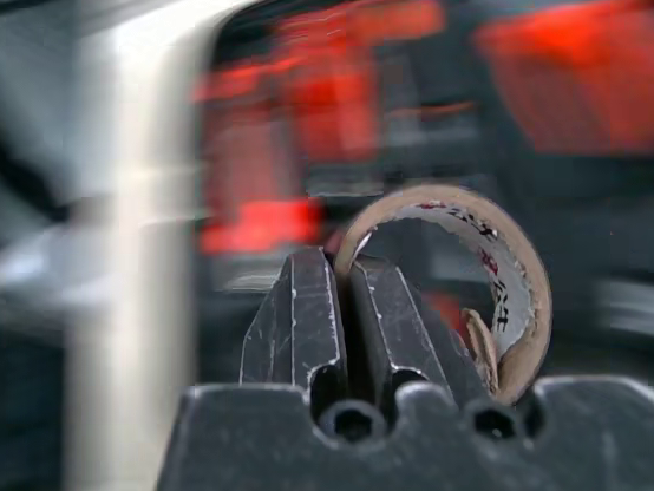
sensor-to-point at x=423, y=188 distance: 4 in
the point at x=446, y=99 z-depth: 8 in
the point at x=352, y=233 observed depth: 4 in
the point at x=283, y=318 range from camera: 3 in
